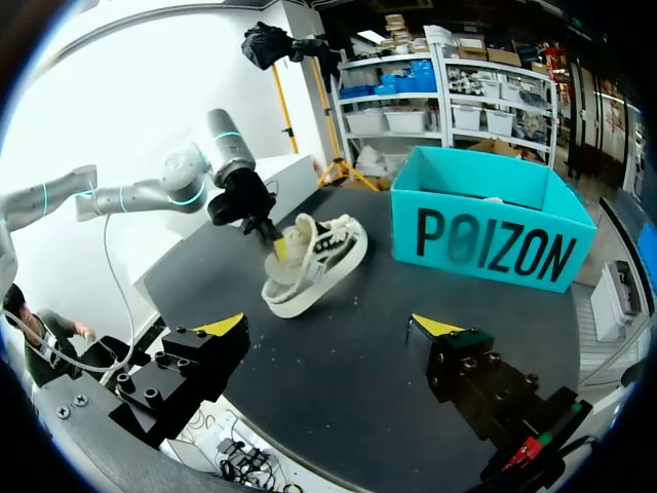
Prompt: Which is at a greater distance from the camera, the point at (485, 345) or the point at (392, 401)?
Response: the point at (392, 401)

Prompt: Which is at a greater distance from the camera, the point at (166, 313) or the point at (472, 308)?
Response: the point at (166, 313)

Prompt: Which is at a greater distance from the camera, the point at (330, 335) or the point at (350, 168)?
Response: the point at (350, 168)

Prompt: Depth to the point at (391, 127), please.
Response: 1980 mm

